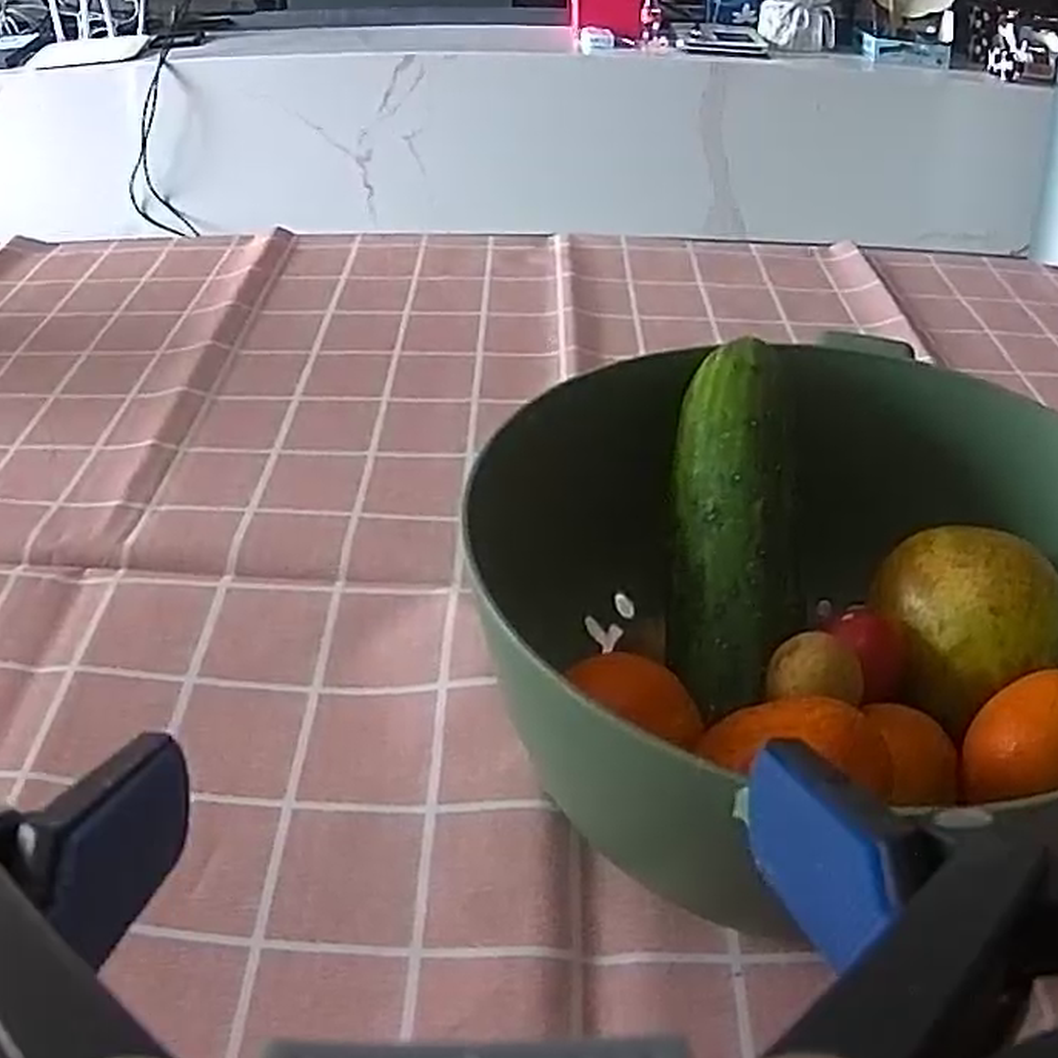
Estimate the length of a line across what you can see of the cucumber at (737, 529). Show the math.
Actual size ≈ 3.3 cm
Edge pixels: (672, 529), (793, 529)
Apparent size = 793 - 672 = 121 px
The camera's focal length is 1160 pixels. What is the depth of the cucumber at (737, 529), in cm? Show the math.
Distance = focal length · actual size / apparent size = 1160 · 3.3 / 121 = 31.6 cm
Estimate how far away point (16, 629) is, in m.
0.36
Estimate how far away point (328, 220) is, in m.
1.84
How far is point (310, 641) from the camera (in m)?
0.36
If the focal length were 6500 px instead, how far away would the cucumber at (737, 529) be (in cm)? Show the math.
Distance = focal length · actual size / apparent size = 6500 · 3.3 / 121 = 177.3 cm
